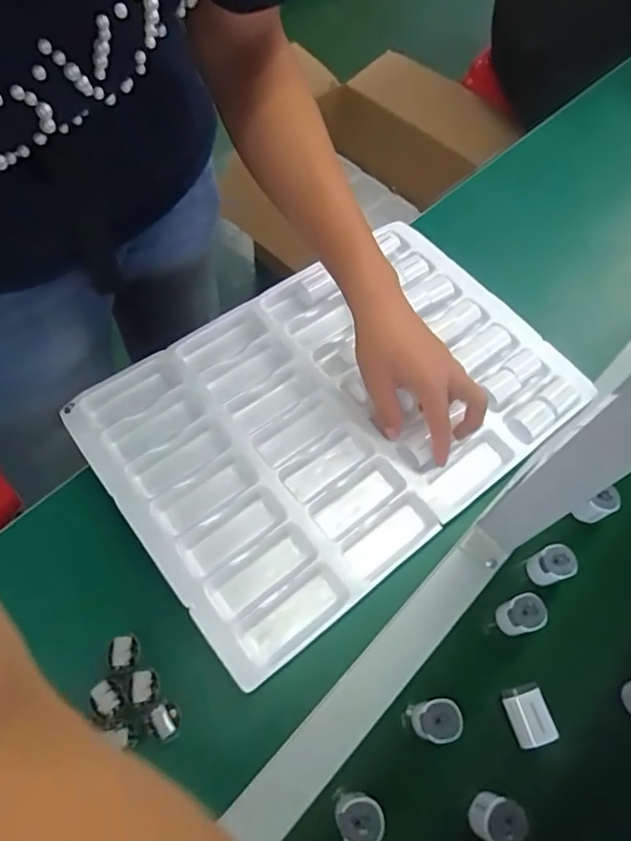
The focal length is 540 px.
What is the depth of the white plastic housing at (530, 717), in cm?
44.3
